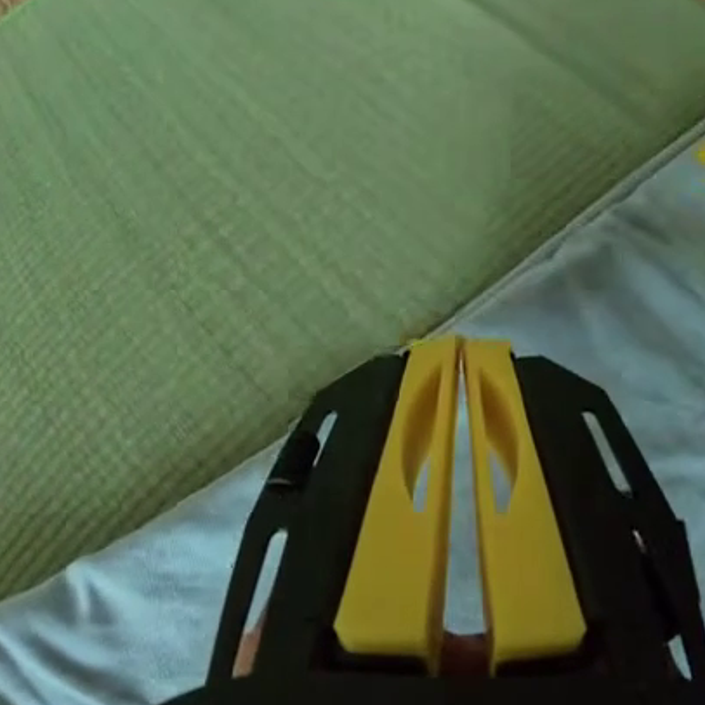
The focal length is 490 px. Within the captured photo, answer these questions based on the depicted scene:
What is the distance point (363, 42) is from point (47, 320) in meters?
0.32

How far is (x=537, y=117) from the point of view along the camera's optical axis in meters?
0.33

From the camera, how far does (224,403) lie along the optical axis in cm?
29.9

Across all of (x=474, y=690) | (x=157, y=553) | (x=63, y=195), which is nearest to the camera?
(x=474, y=690)

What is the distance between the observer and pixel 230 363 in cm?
30.5

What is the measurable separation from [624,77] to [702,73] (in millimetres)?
100

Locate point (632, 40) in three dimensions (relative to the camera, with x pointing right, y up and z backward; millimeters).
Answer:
(246, 300, -349)

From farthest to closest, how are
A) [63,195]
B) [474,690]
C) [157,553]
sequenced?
[63,195] > [157,553] > [474,690]

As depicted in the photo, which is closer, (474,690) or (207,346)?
(474,690)

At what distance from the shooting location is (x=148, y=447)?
297mm

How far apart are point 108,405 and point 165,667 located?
0.17 m

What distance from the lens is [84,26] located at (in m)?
0.40

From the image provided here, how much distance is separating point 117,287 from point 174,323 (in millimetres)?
56

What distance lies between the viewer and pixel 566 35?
352 millimetres

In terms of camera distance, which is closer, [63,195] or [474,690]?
[474,690]

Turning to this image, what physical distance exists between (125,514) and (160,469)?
0.04 metres

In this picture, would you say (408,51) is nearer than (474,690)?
No

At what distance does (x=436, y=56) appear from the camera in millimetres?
351

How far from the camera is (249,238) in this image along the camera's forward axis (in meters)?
0.32

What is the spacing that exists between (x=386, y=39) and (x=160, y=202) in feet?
0.73

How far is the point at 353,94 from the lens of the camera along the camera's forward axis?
13.62 inches

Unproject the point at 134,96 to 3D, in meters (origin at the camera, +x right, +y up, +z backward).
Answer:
(-0.193, 0.211, -0.366)

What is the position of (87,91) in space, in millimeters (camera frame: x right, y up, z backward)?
(-247, 227, -375)
